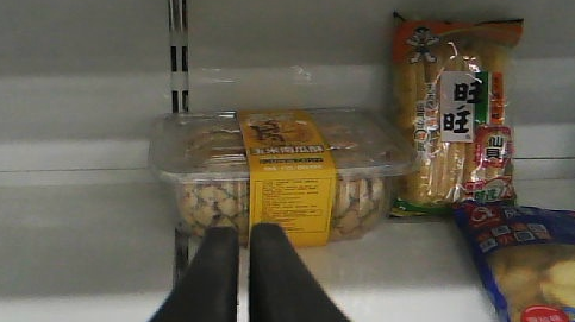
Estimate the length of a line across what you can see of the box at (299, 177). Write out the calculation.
Physical size: about 19.9 cm
Edge pixels: (166, 181), (399, 174)
Size in pixels = sqrt((399 - 166)^2 + (181 - 174)^2) = 233 px
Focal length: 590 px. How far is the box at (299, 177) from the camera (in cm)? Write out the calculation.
Distance = focal length * physical size / size in pixels = 590 * 19.9 / 233 = 50.4 cm
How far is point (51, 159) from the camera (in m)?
0.637
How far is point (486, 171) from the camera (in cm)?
57.8
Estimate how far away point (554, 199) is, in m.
0.628
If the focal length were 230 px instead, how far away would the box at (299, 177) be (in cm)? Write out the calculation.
Distance = focal length * physical size / size in pixels = 230 * 19.9 / 233 = 19.6 cm
